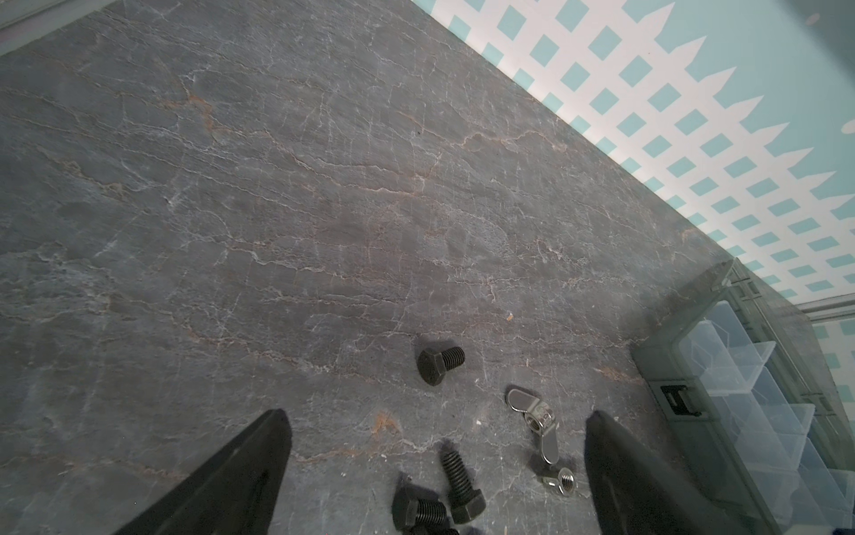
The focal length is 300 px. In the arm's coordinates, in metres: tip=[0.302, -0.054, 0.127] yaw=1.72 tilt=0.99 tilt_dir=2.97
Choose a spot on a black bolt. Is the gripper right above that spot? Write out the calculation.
Black bolt: pixel (439, 366)
Going straight down, the gripper lands at: (348, 423)
Error right in the image: about 0.054 m
Error up in the image: about 0.032 m
Image right, in the arm's axes = (cos(yaw), sin(yaw)) = (cos(1.72), sin(1.72)) = (-0.149, 0.989)
Image up, in the arm's axes = (-sin(yaw), cos(yaw)) = (-0.989, -0.149)
Move = error right * image right + error up * image up = 0.054 * (-0.149, 0.989) + 0.032 * (-0.989, -0.149) = (-0.040, 0.049) m
New position = tip + move = (0.302, -0.054) + (-0.040, 0.049) = (0.262, -0.005) m
Length of the move = sqrt((-0.040)^2 + 0.049^2) = 0.063 m
Lined up (within 0.02 m)? 0.063 >= 0.02, so no
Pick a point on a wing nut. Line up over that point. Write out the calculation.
Wing nut: pixel (533, 417)
Going straight down, the gripper lands at: (348, 423)
Error right in the image: about 0.142 m
Error up in the image: about 0.000 m
Image right, in the arm's axes = (cos(yaw), sin(yaw)) = (cos(1.72), sin(1.72)) = (-0.149, 0.989)
Image up, in the arm's axes = (-sin(yaw), cos(yaw)) = (-0.989, -0.149)
Move = error right * image right + error up * image up = 0.142 * (-0.149, 0.989) + 0.000 * (-0.989, -0.149) = (-0.021, 0.140) m
New position = tip + move = (0.302, -0.054) + (-0.021, 0.140) = (0.281, 0.086) m
Length of the move = sqrt((-0.021)^2 + 0.140^2) = 0.142 m
Lined up to begin with (within 0.02 m)? 0.142 >= 0.02, so no
